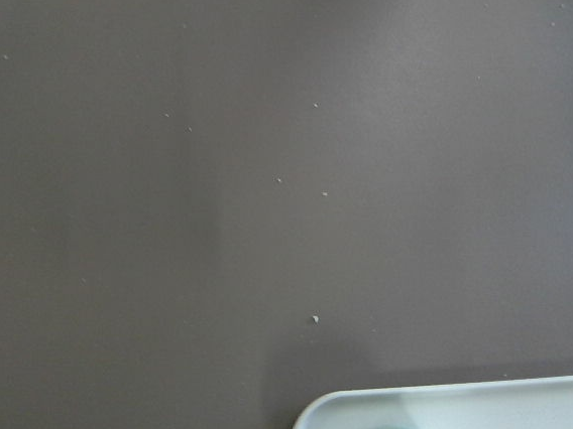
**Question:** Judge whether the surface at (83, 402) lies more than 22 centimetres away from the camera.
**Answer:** Yes.

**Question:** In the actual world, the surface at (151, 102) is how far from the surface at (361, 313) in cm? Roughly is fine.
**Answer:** 21 centimetres.

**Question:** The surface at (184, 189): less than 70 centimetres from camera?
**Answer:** Yes.

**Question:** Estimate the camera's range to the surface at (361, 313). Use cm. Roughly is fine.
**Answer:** 32 centimetres.

